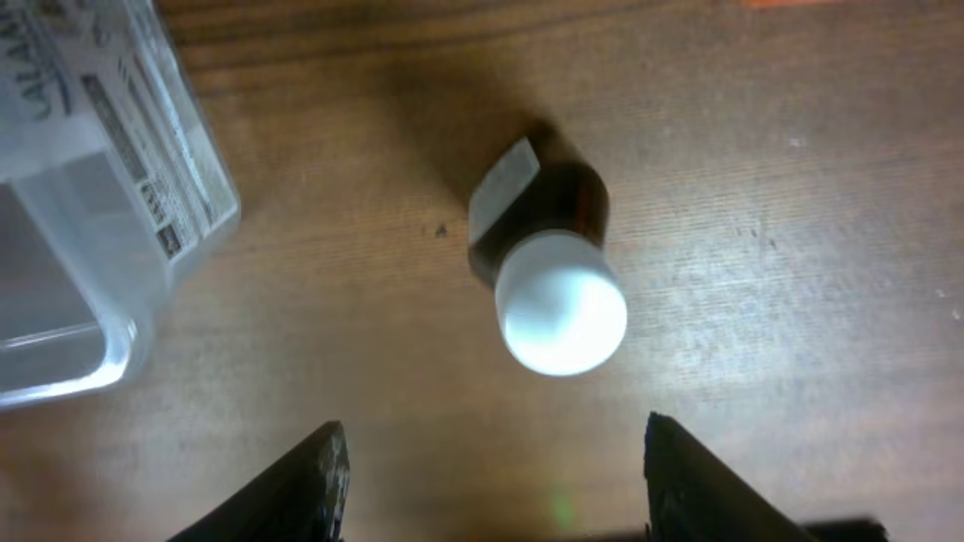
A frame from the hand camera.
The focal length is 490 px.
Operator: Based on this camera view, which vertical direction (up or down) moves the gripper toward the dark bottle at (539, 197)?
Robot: up
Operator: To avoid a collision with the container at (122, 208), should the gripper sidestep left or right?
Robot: right
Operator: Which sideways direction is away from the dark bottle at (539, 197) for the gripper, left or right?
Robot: left
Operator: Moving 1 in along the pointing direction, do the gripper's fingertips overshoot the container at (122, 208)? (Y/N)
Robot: N
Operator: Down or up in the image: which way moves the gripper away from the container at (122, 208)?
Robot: down
